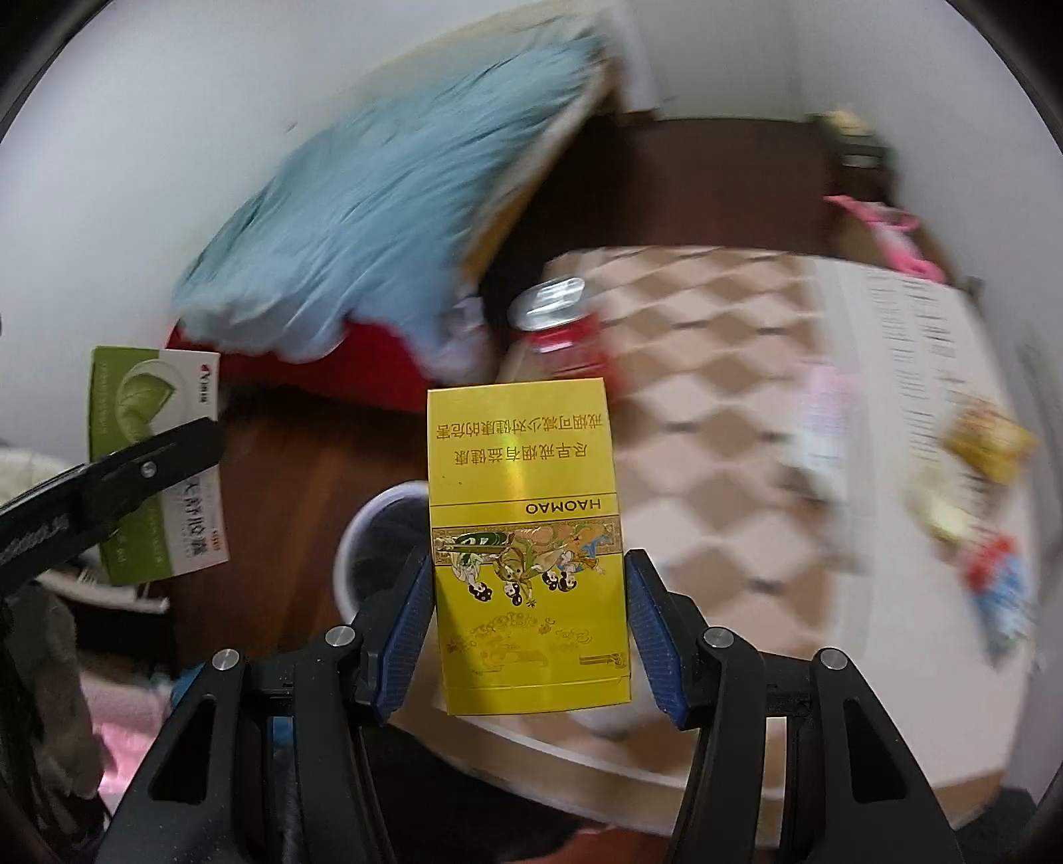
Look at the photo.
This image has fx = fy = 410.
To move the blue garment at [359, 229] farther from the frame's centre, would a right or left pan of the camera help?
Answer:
right
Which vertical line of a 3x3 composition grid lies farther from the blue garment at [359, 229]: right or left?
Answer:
right
